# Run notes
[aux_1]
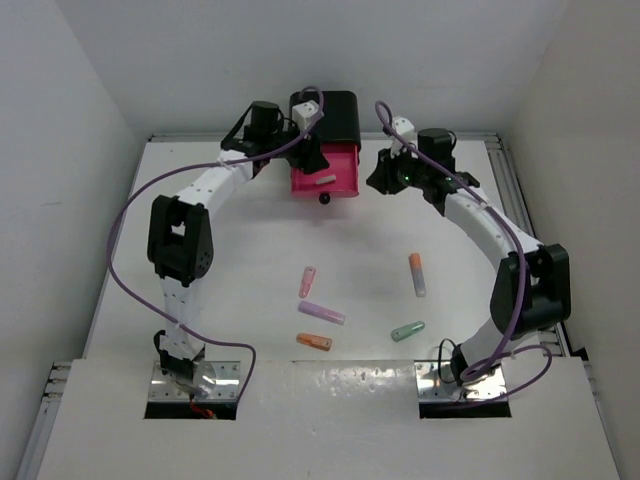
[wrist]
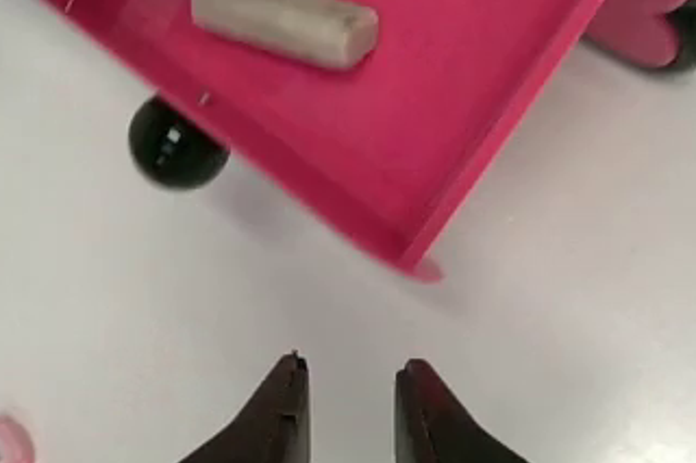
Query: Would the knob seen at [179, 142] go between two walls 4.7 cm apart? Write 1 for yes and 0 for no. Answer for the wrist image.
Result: 1
